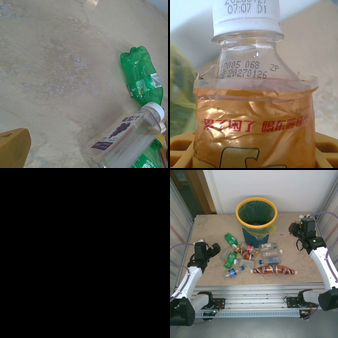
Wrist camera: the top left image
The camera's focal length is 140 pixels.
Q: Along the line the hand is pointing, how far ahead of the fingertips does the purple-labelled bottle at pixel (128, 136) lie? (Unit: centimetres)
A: 7.6 centimetres.
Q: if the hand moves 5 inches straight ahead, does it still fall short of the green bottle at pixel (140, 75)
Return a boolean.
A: True
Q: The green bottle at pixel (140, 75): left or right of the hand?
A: Right.
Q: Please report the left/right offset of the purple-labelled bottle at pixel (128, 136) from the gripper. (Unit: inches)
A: Right 1.9 inches.
